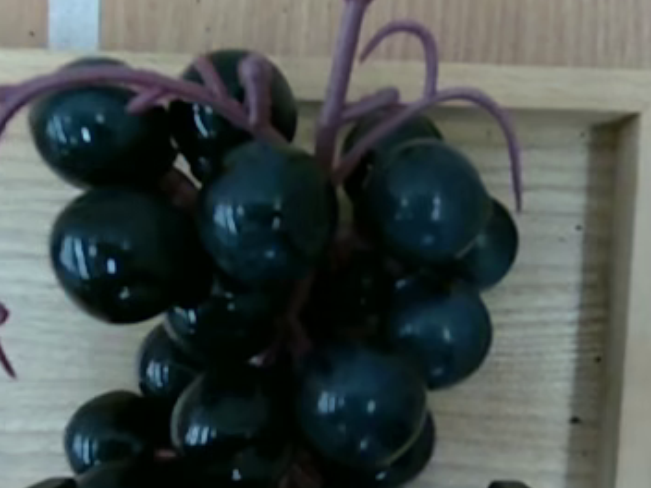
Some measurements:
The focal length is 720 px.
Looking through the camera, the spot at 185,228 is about eleven centimetres away.
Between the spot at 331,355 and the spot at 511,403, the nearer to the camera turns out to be the spot at 331,355.
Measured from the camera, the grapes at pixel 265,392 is twelve centimetres away.
